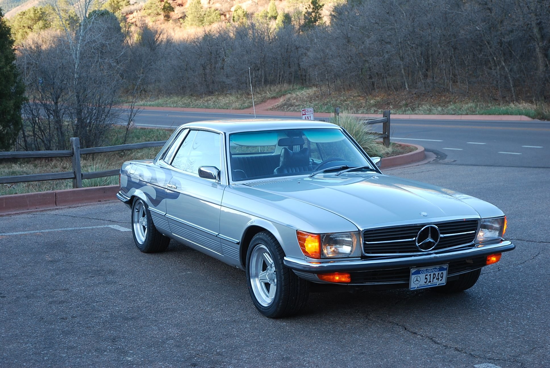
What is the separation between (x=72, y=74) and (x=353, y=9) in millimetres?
29615

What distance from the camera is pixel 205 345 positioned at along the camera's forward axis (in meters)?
4.07

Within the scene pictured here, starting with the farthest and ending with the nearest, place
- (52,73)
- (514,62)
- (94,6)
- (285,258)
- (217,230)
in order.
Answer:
(514,62), (94,6), (52,73), (217,230), (285,258)

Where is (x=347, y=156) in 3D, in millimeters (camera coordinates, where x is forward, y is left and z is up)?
(5820, -720, 280)

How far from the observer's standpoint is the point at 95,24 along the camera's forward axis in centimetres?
2028

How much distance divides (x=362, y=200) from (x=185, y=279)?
213 cm

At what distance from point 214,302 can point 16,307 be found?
1.68 m

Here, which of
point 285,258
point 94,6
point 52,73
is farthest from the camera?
point 94,6

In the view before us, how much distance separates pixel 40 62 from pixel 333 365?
17131 mm

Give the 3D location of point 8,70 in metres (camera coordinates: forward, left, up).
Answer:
(16.09, 7.37, 3.14)

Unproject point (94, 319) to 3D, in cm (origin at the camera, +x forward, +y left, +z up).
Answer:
(463, 144, -108)

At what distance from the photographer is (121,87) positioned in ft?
64.5

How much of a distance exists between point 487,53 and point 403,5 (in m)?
7.95

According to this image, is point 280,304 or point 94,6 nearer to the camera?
point 280,304

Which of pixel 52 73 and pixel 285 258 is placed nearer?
pixel 285 258

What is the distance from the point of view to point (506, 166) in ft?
44.1

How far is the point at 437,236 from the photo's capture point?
427cm

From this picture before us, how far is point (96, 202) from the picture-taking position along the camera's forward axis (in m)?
10.5

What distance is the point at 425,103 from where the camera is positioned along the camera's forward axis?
35.6m

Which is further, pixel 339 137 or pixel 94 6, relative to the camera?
pixel 94 6

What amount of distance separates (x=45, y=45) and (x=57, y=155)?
69.1 feet

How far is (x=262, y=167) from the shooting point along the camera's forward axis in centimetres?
544

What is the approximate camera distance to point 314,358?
12.4 feet
